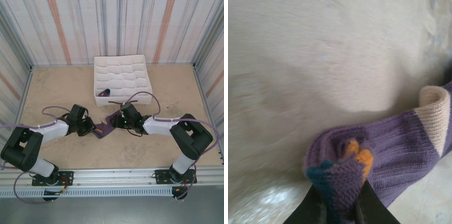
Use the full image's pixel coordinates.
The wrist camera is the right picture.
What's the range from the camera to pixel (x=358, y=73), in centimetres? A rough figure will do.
Pixel (x=358, y=73) sits about 10 cm away.
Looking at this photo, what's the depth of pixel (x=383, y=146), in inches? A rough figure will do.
5 in from the camera.
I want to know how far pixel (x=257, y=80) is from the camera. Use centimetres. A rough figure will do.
The camera is 7 cm from pixel (x=257, y=80).
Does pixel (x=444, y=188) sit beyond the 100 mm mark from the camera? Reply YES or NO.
YES
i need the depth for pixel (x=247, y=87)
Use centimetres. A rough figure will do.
Depth: 7 cm.
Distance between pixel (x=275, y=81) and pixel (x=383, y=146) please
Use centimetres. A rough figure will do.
Estimated: 7 cm.
